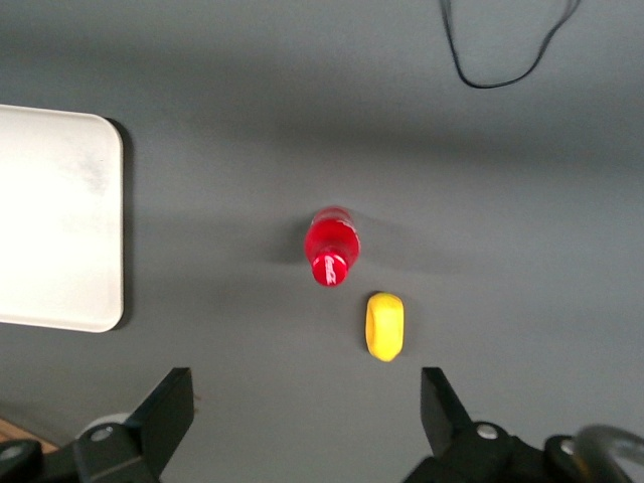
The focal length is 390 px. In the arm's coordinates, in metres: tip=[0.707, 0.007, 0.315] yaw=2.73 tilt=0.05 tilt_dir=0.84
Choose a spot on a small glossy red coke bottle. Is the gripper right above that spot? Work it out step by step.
Small glossy red coke bottle: at (332, 242)
Spot straight below the gripper: (317, 281)
Gap right in the picture: about 0.012 m
Gap up in the picture: about 0.025 m
Picture right, in the arm's axes = (cos(yaw), sin(yaw)) = (cos(2.73), sin(2.73)) = (-0.916, 0.400)
Picture up, in the arm's axes = (-sin(yaw), cos(yaw)) = (-0.400, -0.916)
Move = gap right * picture right + gap up * picture up = 0.012 * (-0.916, 0.400) + 0.025 * (-0.400, -0.916) = (-0.021, -0.018) m
Target = tip + move = (0.707, 0.007) + (-0.021, -0.018) = (0.686, -0.011) m
Length of the move = sqrt((-0.021)^2 + (-0.018)^2) = 0.028 m
Lined up (within 0.02 m)? 0.028 >= 0.02, so no
